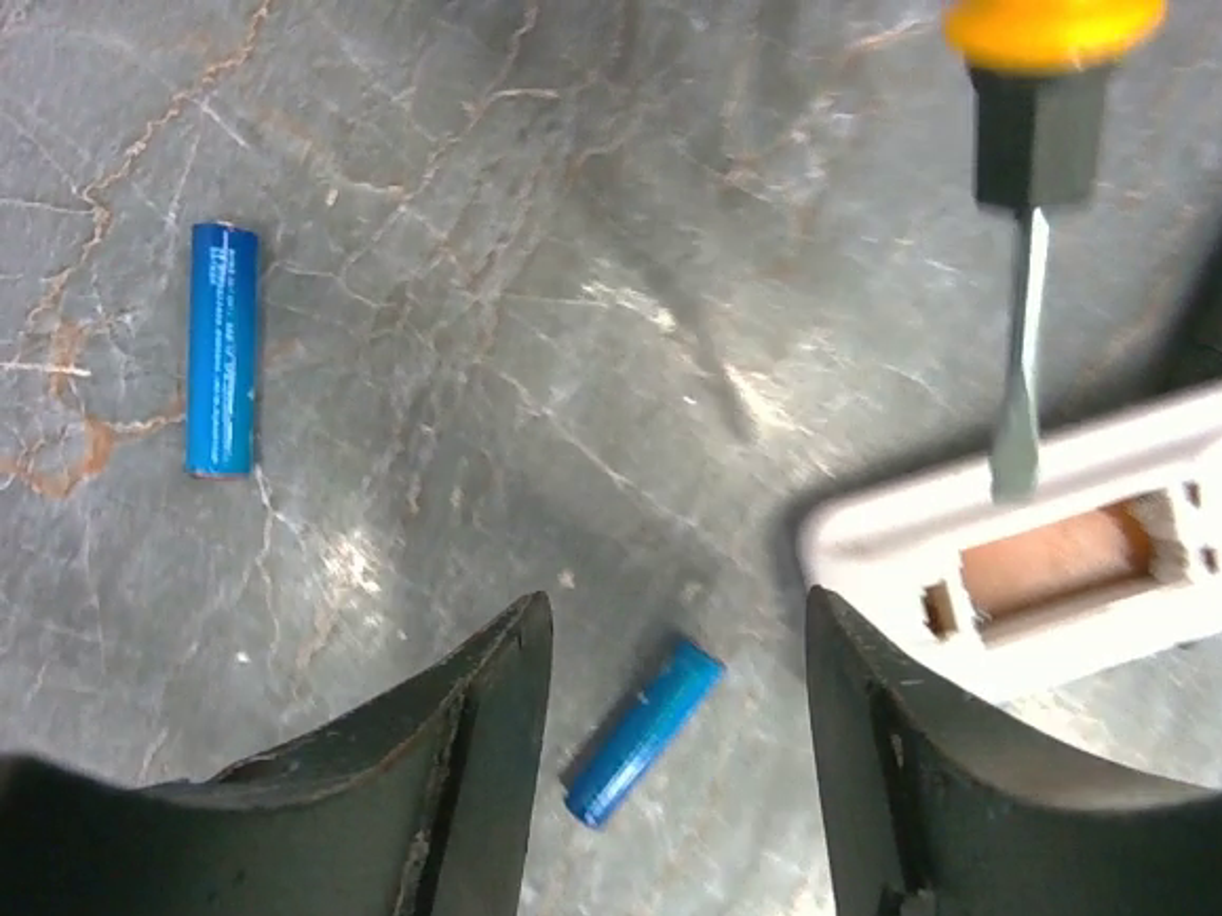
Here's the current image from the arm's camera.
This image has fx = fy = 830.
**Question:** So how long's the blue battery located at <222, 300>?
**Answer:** ~4.2 cm

